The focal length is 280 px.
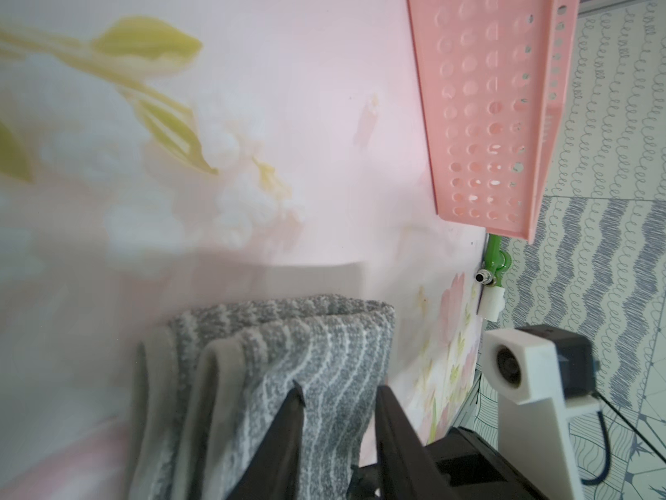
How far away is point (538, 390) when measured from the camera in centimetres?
14.5

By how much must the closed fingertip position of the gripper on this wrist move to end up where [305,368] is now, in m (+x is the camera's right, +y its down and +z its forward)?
(-0.013, -0.006, 0.012)

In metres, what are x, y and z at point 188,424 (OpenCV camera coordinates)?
(-0.048, 0.054, 0.096)

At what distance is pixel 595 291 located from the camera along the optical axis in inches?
20.54

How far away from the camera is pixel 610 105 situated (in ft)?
1.64

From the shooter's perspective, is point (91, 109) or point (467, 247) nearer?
point (91, 109)

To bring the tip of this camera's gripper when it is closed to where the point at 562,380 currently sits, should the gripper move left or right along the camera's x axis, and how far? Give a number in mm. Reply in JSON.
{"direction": "right", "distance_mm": 122}

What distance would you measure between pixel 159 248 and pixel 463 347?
0.49 meters

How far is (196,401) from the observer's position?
9.6 centimetres

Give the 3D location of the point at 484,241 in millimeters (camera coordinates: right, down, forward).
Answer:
(263, -15, 478)

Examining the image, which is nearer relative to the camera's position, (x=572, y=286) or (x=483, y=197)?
(x=483, y=197)

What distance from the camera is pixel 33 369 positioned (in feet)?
0.25

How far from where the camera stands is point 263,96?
0.378 feet

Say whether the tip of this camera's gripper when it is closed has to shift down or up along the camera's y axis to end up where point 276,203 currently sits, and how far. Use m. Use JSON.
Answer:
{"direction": "up", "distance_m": 0.069}

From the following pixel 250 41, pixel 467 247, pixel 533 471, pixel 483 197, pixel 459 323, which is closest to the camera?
pixel 250 41

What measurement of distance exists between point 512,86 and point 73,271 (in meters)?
0.24

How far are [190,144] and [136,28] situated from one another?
1.25 inches

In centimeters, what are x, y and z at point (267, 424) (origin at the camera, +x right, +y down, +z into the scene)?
(-2.3, 5.8, 10.1)

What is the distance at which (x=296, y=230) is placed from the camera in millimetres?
140

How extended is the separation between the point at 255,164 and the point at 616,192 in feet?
2.21

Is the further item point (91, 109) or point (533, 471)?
point (533, 471)

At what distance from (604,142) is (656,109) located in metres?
0.07

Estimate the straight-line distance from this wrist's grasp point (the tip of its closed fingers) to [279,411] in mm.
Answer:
23

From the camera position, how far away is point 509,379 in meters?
0.16

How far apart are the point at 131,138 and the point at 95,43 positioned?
0.075 feet

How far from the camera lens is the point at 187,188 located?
0.10 metres

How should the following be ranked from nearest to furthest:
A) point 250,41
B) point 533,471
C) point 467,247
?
point 250,41 → point 533,471 → point 467,247
